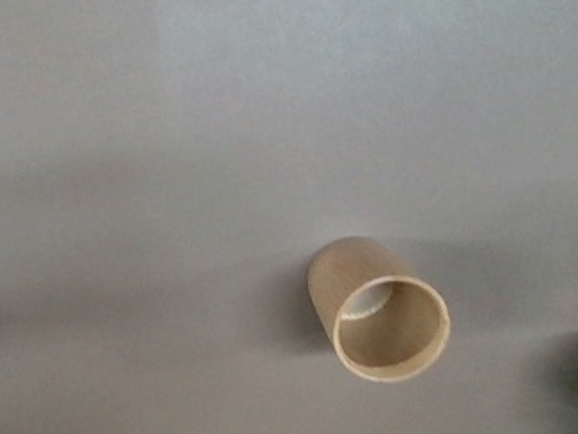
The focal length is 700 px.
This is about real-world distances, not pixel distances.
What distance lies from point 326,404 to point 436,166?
0.770 ft

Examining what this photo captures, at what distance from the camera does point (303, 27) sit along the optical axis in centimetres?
57.5

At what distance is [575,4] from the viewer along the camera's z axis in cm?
60.0

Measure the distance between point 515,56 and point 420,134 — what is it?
0.317 ft

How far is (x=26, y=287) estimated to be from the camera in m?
0.588

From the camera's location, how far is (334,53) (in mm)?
583

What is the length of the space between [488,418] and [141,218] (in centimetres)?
37.0

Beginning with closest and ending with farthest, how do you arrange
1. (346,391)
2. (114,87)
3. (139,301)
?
1. (114,87)
2. (139,301)
3. (346,391)

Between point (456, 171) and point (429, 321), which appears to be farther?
point (456, 171)

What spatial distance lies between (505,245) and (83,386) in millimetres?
394

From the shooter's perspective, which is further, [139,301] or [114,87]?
[139,301]

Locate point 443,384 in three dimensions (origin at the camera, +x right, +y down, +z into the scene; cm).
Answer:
(13.9, 15.4, 65.7)

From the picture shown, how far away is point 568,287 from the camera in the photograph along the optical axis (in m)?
0.651

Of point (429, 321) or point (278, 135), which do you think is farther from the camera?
point (278, 135)

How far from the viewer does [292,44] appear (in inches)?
22.70

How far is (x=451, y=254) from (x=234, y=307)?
194 mm

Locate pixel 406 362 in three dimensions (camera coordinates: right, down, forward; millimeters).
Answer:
(84, 108, 525)

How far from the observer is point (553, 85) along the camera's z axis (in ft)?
2.006

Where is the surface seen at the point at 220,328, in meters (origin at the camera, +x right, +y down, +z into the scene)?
(-0.062, 0.100, 0.618)

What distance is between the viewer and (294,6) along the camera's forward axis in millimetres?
570

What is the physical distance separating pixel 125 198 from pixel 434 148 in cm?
26.4

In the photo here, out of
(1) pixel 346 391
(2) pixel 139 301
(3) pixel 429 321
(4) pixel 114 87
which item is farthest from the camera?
(1) pixel 346 391

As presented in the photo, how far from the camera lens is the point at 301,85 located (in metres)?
0.584
